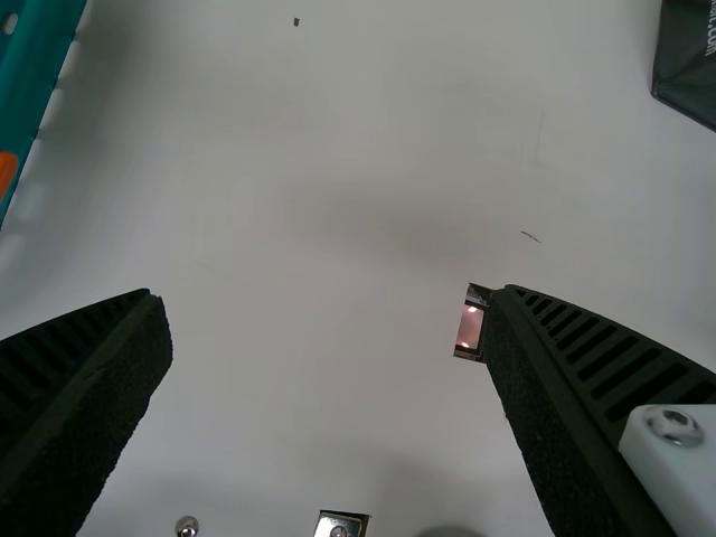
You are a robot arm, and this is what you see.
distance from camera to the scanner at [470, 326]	14 inches
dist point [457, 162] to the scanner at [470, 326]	5 inches
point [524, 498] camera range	14 inches
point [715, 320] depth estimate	17 inches
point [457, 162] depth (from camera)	14 inches
